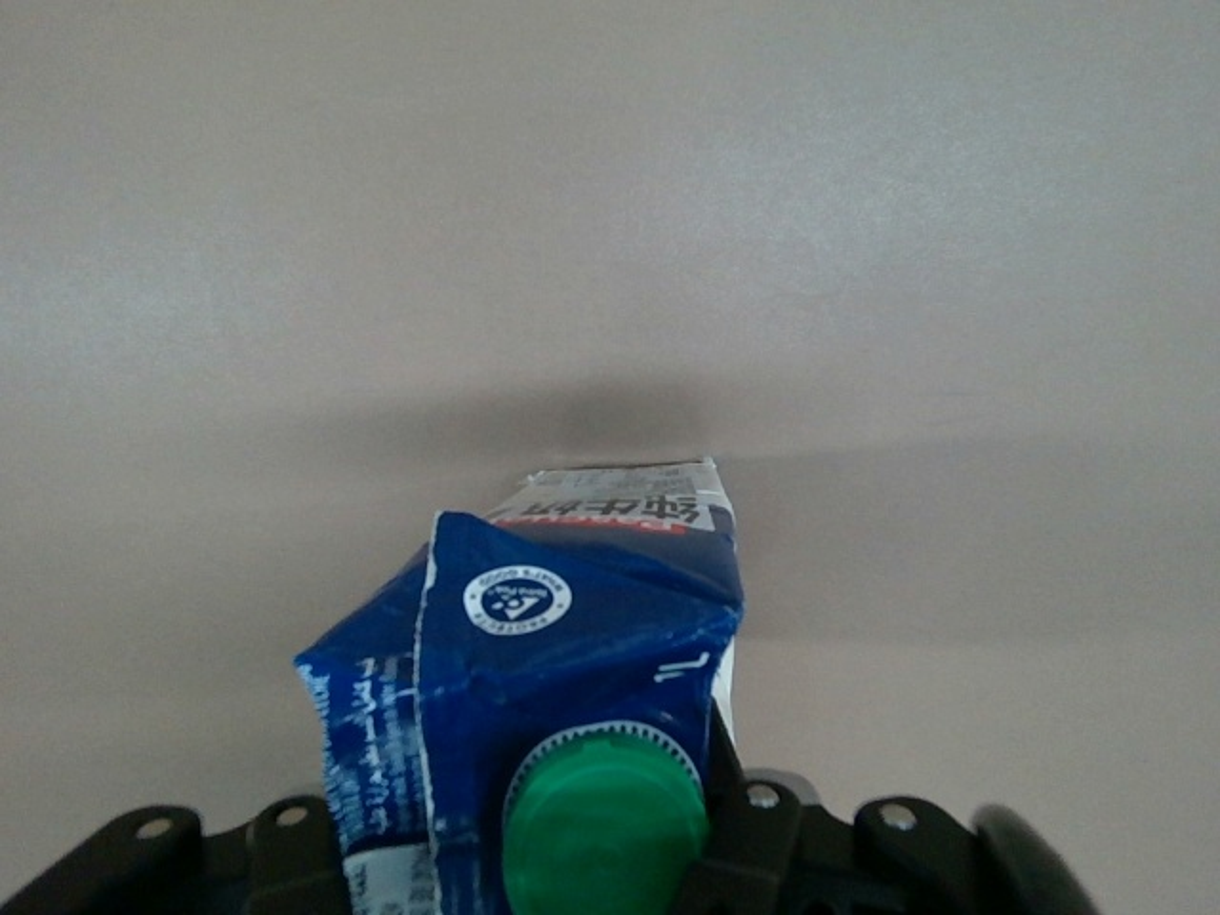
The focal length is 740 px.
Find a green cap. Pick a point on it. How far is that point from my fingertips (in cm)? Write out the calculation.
Where the fingertips would meet: at (566, 729), depth ~ 16.4 cm
Green cap: at (607, 820), depth ~ 10.9 cm
Forward = object depth - fingertip depth = 10.9 - 16.4 = -5.5 cm
Right of the fingertips ~ 1.0 cm
Down from the fingertips ~ -0.6 cm
Straight-line distance = sqrt(forward**2 + right**2 + down**2) = sqrt((-5.5)**2 + 1.0**2 + (-0.6)**2) = 5.6 cm
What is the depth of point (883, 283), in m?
0.28
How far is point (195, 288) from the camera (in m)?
0.32
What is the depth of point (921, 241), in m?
0.28
